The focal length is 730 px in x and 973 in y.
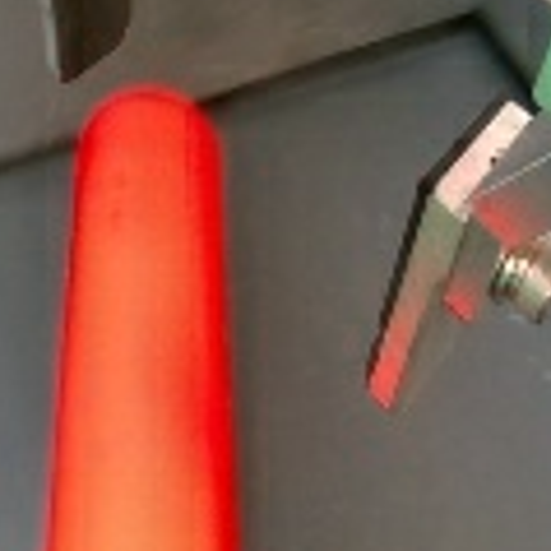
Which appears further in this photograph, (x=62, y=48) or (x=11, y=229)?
(x=11, y=229)

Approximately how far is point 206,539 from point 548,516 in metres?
0.12

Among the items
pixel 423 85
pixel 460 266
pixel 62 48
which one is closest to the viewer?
pixel 460 266

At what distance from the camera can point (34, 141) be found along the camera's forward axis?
0.28 meters

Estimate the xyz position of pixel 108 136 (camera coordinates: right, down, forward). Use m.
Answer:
(-0.053, -0.033, 0.227)

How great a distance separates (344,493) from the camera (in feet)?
0.76

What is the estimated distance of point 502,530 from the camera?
0.756 ft

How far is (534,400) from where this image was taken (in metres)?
0.26

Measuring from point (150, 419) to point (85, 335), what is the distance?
2.9 centimetres

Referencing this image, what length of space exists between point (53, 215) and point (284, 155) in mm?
94

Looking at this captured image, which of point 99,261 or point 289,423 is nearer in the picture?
point 99,261

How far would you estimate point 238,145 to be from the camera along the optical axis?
299 millimetres

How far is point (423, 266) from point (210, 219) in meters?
0.12

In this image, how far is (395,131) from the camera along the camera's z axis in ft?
1.02

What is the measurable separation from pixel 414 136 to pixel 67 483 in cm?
19.1

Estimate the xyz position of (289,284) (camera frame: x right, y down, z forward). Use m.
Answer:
(0.004, 0.003, 0.267)

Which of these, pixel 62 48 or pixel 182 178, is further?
pixel 182 178

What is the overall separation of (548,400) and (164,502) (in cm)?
14.6

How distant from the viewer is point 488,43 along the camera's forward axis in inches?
13.54

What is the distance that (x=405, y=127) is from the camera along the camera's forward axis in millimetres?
313

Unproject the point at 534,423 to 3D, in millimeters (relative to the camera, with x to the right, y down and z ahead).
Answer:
(85, 37, 251)

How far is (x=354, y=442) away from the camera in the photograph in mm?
239

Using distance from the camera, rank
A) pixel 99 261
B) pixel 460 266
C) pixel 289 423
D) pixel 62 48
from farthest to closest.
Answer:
1. pixel 289 423
2. pixel 99 261
3. pixel 62 48
4. pixel 460 266
